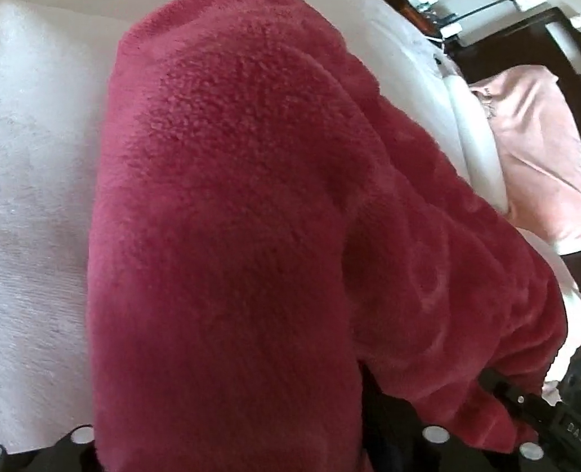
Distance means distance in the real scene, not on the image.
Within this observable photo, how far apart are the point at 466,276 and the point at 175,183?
13.3 centimetres

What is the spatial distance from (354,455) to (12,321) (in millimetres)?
145

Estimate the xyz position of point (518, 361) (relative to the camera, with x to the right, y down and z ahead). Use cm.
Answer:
(15.9, 7.9, 19.0)

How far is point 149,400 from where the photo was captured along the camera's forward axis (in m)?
0.058

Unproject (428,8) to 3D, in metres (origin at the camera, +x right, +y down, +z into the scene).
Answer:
(0.639, -1.048, 1.242)

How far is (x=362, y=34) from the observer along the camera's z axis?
705 millimetres

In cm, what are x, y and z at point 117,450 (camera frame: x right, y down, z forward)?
(-3.6, 4.4, 5.6)

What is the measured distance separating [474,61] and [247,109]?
1.566 meters

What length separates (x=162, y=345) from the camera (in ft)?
0.199

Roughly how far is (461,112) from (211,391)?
3.704ft

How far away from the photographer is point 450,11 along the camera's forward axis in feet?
4.284

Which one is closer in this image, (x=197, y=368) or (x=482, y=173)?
(x=197, y=368)

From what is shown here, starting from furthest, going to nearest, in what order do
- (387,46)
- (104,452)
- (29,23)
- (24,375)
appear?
(387,46)
(29,23)
(24,375)
(104,452)

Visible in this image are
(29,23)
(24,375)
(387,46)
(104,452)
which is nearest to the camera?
(104,452)

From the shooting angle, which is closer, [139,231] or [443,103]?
[139,231]

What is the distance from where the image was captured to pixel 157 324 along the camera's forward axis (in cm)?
6.1

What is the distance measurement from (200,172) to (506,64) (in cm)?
151.6

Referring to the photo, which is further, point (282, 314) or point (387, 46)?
point (387, 46)

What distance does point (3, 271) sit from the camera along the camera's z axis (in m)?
0.117

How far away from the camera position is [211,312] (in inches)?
2.49

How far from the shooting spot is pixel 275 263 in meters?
0.068

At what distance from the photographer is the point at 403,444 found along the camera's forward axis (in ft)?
0.240

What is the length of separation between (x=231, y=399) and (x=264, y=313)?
0.060 feet
